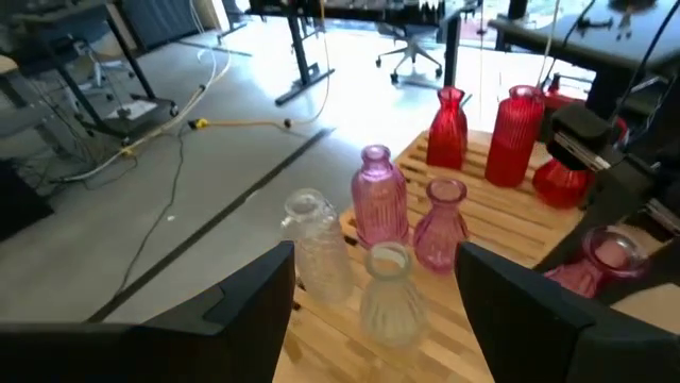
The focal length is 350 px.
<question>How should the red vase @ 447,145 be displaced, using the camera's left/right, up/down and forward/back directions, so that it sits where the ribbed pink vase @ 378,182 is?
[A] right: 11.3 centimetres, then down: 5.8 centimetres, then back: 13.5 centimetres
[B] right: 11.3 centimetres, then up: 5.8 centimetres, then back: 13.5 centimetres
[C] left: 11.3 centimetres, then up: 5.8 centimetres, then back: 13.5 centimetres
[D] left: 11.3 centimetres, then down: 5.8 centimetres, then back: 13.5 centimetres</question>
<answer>D</answer>
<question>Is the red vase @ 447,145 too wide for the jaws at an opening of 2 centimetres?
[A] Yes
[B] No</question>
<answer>A</answer>
